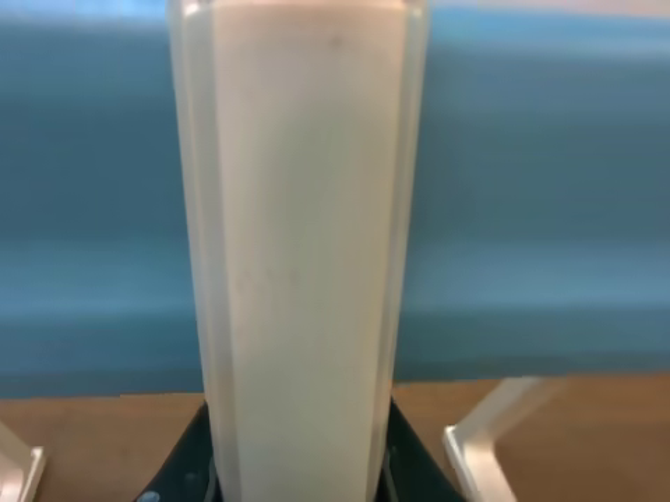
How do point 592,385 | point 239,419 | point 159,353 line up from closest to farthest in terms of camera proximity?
point 239,419 < point 159,353 < point 592,385

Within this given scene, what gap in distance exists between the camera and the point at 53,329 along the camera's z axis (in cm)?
7.9

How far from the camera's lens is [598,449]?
1.126 ft

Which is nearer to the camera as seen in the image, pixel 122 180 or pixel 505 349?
pixel 122 180

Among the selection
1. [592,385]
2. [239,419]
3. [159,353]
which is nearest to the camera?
[239,419]

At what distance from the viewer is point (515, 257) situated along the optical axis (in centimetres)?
8.9

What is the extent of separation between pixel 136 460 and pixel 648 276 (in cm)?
30.2

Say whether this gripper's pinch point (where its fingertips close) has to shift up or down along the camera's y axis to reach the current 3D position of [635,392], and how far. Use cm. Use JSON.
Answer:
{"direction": "down", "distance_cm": 8.6}

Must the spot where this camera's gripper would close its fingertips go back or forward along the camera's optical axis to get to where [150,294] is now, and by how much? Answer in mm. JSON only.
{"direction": "back", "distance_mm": 19}

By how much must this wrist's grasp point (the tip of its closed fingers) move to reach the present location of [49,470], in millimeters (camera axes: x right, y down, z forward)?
(-173, 108, 174)

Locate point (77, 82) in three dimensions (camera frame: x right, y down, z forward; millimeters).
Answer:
(-39, -25, 65)

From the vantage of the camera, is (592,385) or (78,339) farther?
(592,385)

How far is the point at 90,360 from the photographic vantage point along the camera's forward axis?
0.271 ft

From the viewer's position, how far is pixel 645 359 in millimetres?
102

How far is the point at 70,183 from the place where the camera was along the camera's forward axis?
0.071 meters

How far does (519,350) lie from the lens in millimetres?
96

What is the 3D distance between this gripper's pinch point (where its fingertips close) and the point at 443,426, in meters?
0.276

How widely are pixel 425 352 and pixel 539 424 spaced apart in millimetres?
314

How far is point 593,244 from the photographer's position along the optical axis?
9.1cm

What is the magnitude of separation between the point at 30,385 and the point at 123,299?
0.089ft

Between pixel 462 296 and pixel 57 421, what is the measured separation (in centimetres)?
32.1

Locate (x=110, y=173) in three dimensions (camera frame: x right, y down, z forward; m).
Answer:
(-0.036, -0.013, 0.072)

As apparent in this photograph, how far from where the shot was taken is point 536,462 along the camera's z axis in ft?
1.076

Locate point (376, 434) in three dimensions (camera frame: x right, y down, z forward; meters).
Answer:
(0.006, 0.027, 0.067)

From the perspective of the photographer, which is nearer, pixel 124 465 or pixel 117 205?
pixel 117 205

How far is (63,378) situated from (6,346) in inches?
0.46
